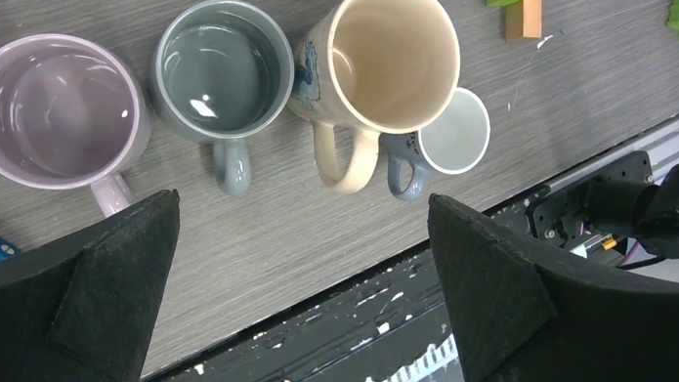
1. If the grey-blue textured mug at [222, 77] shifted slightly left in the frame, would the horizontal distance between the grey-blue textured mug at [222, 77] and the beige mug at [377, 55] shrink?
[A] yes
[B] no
[B] no
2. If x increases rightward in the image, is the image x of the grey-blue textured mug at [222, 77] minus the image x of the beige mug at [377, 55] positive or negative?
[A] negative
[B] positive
[A] negative
